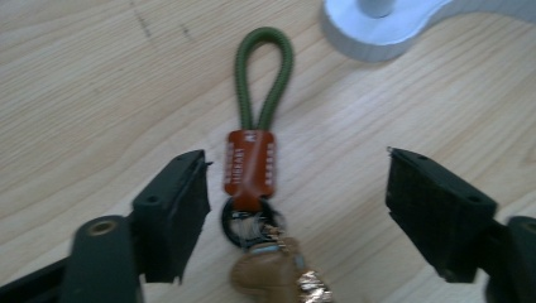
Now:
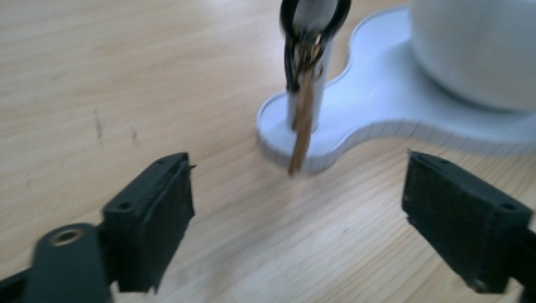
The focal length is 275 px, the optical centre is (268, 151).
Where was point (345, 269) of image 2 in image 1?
hidden
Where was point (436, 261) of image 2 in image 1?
[508, 143]
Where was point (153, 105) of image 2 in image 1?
out of view
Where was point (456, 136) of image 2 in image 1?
out of view
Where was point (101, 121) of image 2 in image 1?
[144, 16]
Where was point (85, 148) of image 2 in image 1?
[138, 49]
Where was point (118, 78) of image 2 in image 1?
out of view
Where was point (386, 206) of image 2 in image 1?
[460, 93]
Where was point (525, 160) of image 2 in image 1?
out of view
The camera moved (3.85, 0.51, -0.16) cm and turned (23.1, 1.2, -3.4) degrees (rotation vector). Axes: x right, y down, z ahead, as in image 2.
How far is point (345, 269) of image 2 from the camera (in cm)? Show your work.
Match in image 1: hidden, so can't triangulate
Depth by eye ≈ 13.6 cm
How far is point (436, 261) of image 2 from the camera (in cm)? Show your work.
Match in image 1: (508, 143)
Lens distortion: small
Corrected for the turn = (508, 143) rotated by (-23.1, -1.2, 3.4) degrees = (514, 274)
Parallax in x = 514 − 436 = 78 px
Pixels from centre = 514 − 268 = 246 px
Depth = (focal length × move right − pixels from centre × move ahead) / parallax = (275 × 3.85 − 246 × (-0.16)) / 78 = (1058.75 − (-39.36)) / 78 = 1098.11 / 78 = 14.1 cm
